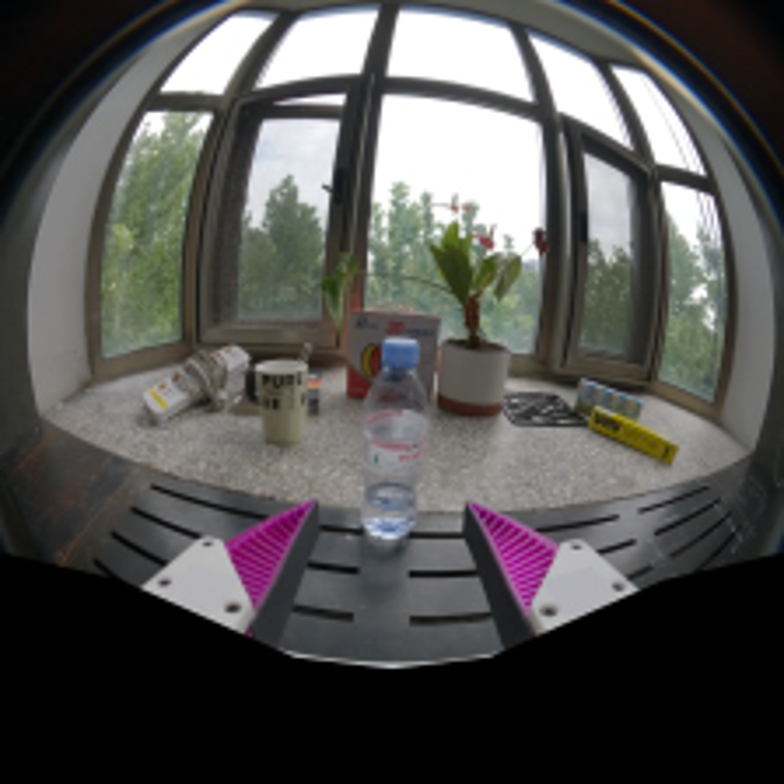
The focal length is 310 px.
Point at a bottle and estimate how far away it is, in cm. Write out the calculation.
Pixel: (397, 404)
Edges: (364, 438), (423, 440)
Size in pixels = √((423 - 364)² + (440 - 438)²) = 59 px
True size ≈ 5.4 cm
Depth = focal length · true size / size in pixels = 310 · 5.4 / 59 = 28.4 cm
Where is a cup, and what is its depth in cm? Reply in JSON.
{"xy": [281, 386], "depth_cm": 46.3}
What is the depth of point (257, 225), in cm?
87.5
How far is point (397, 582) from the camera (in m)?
0.26
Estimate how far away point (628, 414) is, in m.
0.62
